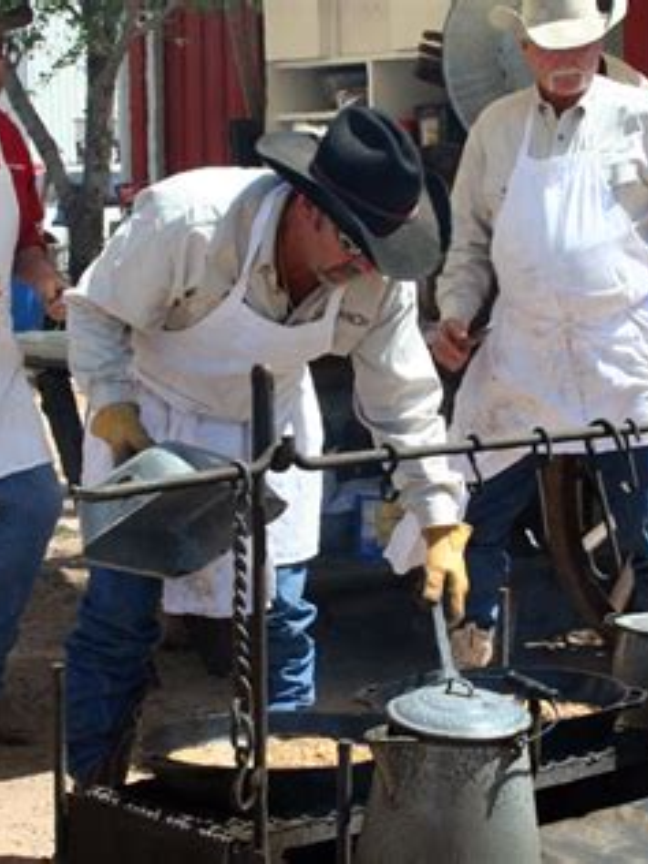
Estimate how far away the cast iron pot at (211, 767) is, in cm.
315.6
